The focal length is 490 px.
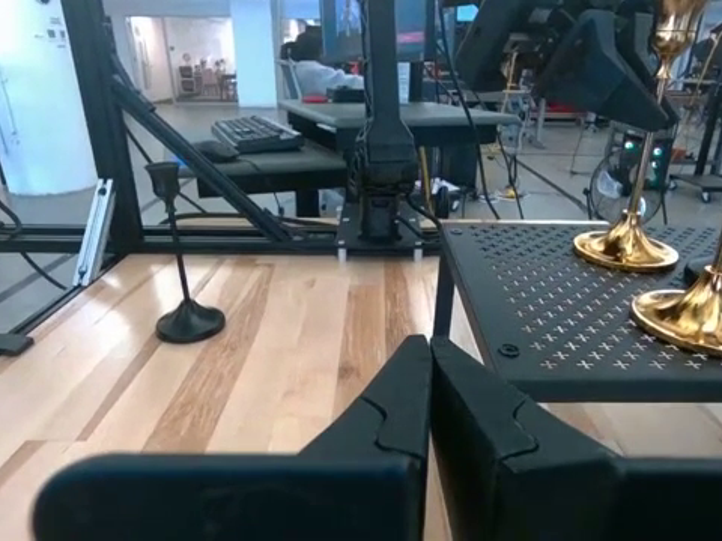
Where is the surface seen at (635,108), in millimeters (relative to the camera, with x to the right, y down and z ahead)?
(162, -95, 280)

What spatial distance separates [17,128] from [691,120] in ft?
15.531

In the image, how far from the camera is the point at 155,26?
3569mm

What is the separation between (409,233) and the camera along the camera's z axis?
693mm

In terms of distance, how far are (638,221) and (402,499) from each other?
335 mm

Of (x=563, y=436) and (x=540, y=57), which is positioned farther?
(x=540, y=57)

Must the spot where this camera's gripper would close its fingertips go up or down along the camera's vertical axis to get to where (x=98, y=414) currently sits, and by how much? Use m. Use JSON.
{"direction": "down", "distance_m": 0.091}

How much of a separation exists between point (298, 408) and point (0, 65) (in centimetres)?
387.9

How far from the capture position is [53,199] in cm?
350.5

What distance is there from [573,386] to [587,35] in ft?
0.693

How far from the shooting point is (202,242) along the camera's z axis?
0.688 metres

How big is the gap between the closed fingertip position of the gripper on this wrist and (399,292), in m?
0.465

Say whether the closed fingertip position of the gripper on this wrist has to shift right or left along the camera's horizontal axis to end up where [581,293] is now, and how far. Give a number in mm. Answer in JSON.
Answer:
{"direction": "right", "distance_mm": 107}

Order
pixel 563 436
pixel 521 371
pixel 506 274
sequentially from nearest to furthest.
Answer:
pixel 563 436 → pixel 521 371 → pixel 506 274

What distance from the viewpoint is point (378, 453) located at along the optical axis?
59 mm

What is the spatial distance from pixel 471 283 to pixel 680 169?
407.3 centimetres

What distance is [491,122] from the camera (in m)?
1.055

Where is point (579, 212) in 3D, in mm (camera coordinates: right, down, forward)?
(1509, -398, 3302)

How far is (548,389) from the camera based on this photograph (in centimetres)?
19.5

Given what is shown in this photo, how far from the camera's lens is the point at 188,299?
0.502 m

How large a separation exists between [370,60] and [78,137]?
346.3 cm

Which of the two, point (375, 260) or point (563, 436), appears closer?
point (563, 436)

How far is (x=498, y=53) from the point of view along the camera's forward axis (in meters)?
0.289

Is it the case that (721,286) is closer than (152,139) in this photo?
Yes

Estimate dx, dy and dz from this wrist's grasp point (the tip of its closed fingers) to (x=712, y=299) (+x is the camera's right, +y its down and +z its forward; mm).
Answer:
(148, -5, 111)

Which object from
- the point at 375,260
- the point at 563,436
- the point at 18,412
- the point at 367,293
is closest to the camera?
the point at 563,436

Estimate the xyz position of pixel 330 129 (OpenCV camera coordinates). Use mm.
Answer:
(-63, -294, 1030)
